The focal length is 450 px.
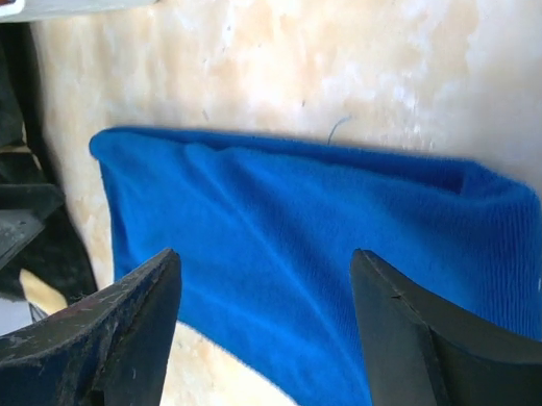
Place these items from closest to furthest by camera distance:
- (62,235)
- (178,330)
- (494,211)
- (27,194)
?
(494,211) → (27,194) → (178,330) → (62,235)

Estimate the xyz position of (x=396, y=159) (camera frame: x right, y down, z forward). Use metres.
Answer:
(0.049, -0.017, 0.176)

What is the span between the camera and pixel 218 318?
299 mm

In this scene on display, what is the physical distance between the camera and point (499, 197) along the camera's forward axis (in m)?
0.14

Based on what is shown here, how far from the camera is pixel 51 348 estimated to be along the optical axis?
2.80 inches

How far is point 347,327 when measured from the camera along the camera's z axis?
20.8cm

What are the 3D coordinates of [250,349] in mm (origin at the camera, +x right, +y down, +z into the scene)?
(-12, 89, 277)

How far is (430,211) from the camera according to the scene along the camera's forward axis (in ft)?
0.53

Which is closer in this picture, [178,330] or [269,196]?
[269,196]

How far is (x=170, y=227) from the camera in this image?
32.4 centimetres

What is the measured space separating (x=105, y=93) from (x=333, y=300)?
274 mm

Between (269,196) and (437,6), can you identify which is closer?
(437,6)

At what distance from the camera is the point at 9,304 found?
569mm

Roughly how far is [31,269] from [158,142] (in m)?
0.30

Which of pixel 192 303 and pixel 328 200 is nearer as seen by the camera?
pixel 328 200

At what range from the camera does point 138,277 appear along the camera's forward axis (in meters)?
0.12

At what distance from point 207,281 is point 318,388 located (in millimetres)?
101

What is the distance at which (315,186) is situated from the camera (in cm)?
20.4

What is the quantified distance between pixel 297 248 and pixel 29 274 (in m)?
0.40

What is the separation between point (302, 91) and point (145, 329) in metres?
0.14

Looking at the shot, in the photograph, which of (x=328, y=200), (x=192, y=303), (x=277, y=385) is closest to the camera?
(x=328, y=200)

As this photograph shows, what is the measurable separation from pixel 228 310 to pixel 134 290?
0.19m

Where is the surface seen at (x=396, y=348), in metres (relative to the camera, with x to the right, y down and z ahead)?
(0.027, 0.032, 0.098)
